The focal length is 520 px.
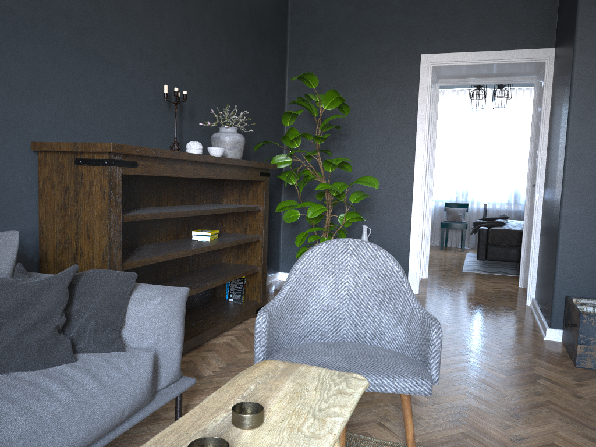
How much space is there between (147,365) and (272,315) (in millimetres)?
463

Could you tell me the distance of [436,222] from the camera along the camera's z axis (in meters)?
9.36

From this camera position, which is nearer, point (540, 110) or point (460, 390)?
point (460, 390)

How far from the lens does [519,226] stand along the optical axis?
259 inches

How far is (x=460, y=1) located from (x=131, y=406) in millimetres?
4540

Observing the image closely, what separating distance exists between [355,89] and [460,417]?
3.57m

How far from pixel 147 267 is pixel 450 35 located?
3476mm

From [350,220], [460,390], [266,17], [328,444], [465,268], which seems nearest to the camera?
[328,444]

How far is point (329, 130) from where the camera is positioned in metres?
5.22

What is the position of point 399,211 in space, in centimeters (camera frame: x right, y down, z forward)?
(99, -20, 505)

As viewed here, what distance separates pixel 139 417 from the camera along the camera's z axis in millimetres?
1751

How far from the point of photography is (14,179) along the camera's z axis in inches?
91.2

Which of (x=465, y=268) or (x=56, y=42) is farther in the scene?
(x=465, y=268)

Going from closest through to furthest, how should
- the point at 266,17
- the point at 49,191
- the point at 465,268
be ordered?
the point at 49,191, the point at 266,17, the point at 465,268

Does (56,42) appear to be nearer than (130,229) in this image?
Yes

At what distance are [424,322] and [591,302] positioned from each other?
203 cm

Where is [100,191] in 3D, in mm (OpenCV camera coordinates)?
(-880, -178, 2304)

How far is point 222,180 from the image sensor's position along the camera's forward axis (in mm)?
4077

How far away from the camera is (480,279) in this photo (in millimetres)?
5976

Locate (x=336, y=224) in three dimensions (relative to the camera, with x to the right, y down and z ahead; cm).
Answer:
(40, -8, 527)

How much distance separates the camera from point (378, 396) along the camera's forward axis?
2.54 meters

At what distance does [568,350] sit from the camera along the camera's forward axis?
3.32 metres

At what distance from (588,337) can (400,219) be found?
2.27 meters
